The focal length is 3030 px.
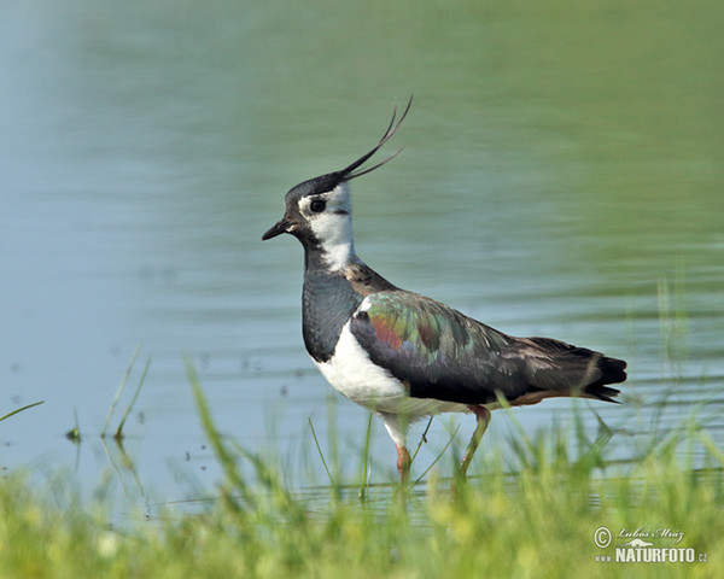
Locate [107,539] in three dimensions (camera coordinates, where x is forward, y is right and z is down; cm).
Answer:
(932, -78, 77)

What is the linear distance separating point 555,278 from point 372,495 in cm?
808

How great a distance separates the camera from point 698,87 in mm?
33875

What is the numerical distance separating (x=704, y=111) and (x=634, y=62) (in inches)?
263

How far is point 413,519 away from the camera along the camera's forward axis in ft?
33.9

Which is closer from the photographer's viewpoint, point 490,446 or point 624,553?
point 624,553

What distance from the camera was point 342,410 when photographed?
52.8ft

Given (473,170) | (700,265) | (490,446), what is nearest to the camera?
(490,446)

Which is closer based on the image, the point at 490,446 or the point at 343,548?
the point at 343,548

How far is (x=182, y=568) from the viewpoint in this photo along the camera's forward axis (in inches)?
344

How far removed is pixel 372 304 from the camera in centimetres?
1280

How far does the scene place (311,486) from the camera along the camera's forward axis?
39.6 ft

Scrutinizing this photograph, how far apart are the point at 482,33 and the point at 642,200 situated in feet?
64.8

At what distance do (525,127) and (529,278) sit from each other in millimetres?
11113

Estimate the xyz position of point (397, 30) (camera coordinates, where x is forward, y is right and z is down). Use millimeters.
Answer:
(44844, 527, -3831)

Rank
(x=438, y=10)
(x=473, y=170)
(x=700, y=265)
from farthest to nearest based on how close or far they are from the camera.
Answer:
(x=438, y=10)
(x=473, y=170)
(x=700, y=265)

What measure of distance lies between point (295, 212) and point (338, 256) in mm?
282

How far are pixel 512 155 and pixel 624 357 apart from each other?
1172cm

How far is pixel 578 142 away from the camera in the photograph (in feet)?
97.0

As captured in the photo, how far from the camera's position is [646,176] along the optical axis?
26.2 meters

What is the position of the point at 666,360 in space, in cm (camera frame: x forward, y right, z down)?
(1647, 166, 38)

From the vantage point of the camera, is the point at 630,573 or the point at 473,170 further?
the point at 473,170

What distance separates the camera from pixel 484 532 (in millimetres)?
9250
